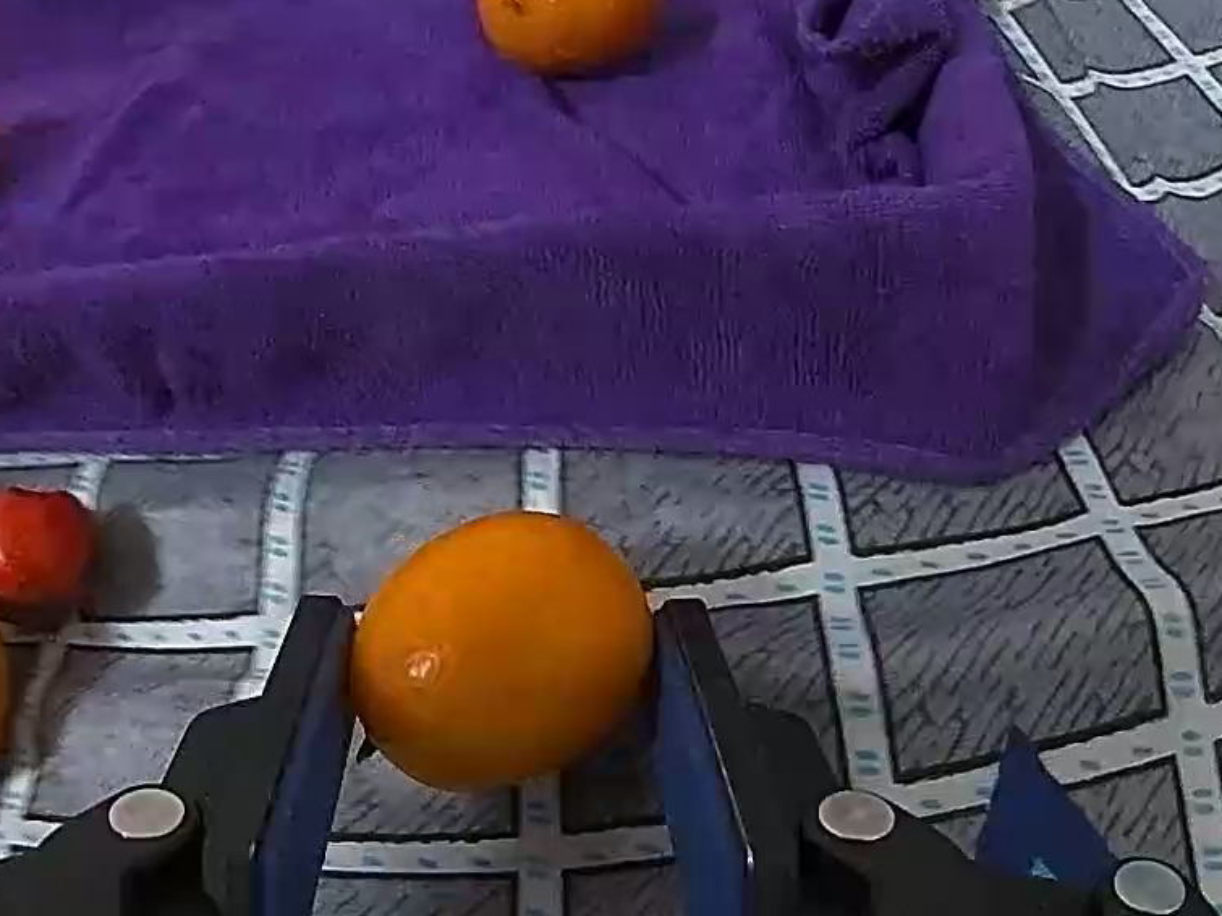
the orange near (504, 648) est. width: 3.4 centimeters
camera depth of the purple towel: 22.2 centimeters
camera range to the orange near (504, 648): 10.2 centimeters
